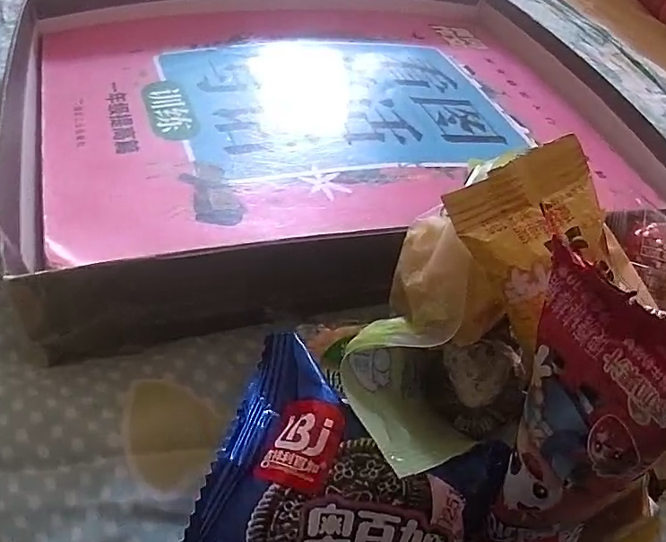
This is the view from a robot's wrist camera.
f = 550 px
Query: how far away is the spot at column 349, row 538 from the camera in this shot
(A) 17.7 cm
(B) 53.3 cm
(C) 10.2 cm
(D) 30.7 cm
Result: C
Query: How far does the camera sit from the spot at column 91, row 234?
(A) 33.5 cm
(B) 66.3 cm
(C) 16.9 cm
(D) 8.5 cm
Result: C
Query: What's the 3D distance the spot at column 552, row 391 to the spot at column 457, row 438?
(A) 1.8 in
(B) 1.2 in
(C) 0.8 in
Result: A
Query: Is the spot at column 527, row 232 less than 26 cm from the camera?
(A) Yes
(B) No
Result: A
